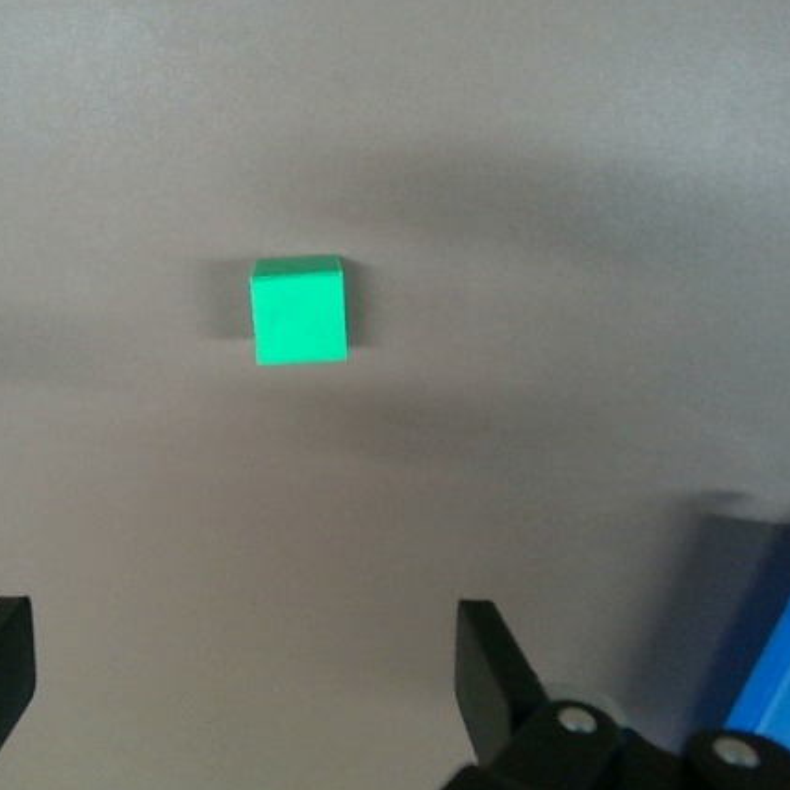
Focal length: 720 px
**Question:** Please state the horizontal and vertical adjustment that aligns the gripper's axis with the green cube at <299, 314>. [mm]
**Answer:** Shift 13 millimeters right and 75 millimeters up.

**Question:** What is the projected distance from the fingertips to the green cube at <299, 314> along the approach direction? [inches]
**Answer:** The green cube at <299, 314> is 4.2 inches ahead.

